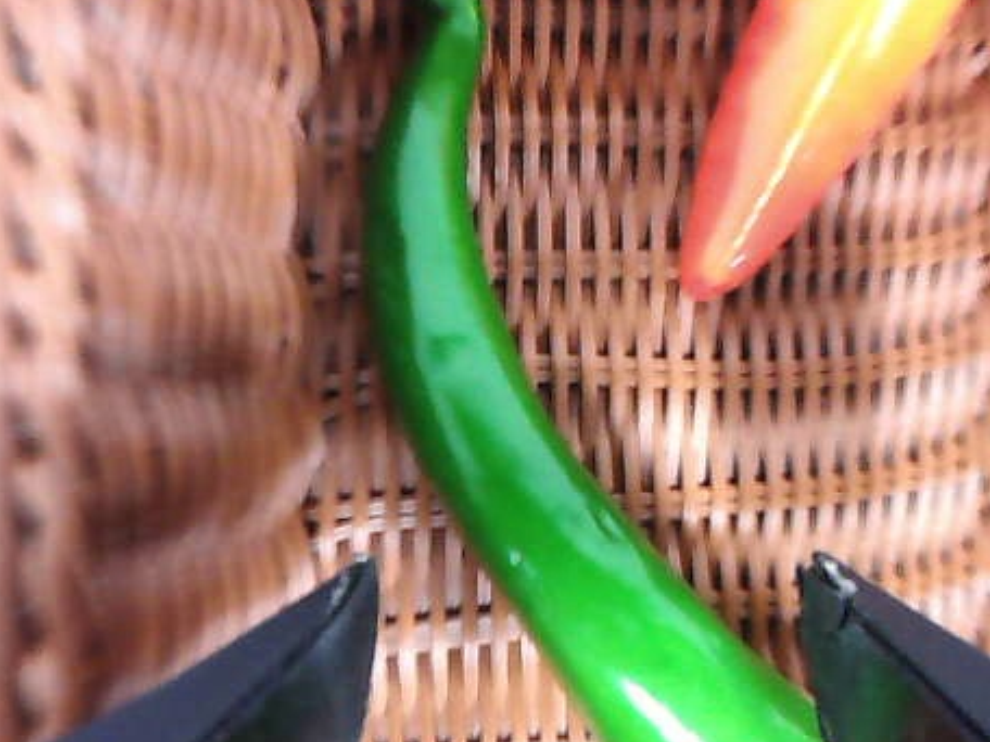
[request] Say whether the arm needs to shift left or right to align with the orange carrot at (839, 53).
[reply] right
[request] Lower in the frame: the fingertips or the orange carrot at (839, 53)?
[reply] the fingertips
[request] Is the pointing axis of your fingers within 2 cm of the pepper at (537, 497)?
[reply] yes
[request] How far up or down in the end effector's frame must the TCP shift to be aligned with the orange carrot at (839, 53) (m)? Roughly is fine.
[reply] up: 0.07 m
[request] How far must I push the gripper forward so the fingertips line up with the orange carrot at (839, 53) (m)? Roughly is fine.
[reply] around 0.06 m
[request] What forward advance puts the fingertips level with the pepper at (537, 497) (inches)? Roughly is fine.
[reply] around 1 in
